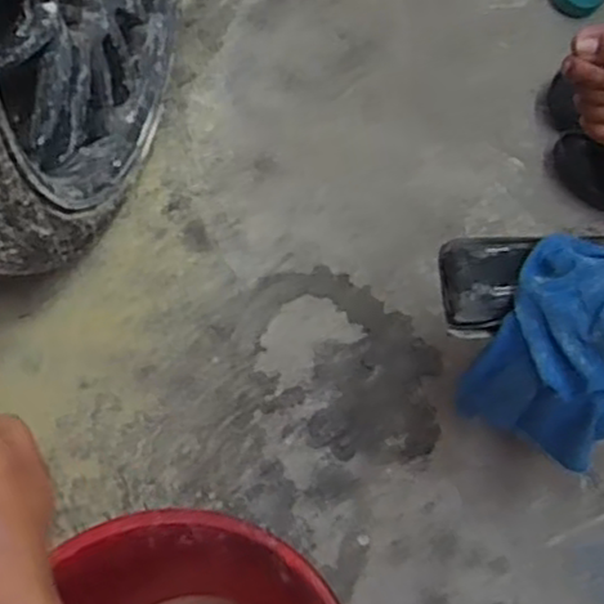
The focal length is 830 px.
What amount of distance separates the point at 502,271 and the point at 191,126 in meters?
0.54

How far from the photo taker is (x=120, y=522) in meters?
0.59

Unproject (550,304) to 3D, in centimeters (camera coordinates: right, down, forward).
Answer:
(21.8, 0.2, 71.4)

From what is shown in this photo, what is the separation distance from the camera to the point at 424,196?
1.07 metres

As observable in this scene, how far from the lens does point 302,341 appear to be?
964 millimetres

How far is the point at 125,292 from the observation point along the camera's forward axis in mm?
993

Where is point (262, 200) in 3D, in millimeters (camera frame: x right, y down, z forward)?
(-50, -129, 1061)

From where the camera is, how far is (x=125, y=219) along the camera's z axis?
1.05 meters

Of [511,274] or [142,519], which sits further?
[511,274]

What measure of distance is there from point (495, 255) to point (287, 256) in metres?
0.33

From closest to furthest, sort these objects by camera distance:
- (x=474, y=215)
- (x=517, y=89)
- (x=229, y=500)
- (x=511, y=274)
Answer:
(x=511, y=274)
(x=229, y=500)
(x=474, y=215)
(x=517, y=89)

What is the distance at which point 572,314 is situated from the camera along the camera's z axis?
2.326 ft

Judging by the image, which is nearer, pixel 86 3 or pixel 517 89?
pixel 86 3

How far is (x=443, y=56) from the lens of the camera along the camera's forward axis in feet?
3.86

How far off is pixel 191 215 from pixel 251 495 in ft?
1.21

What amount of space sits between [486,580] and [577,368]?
24.3cm

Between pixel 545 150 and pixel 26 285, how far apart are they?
679 mm

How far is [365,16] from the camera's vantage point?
4.102 ft

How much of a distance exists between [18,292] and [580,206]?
27.96 inches

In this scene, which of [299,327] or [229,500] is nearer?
[229,500]

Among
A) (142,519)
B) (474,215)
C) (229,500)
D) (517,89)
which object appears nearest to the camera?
(142,519)

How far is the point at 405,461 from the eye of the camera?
0.89m

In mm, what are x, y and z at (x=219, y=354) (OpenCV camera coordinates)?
(-92, 60, 942)
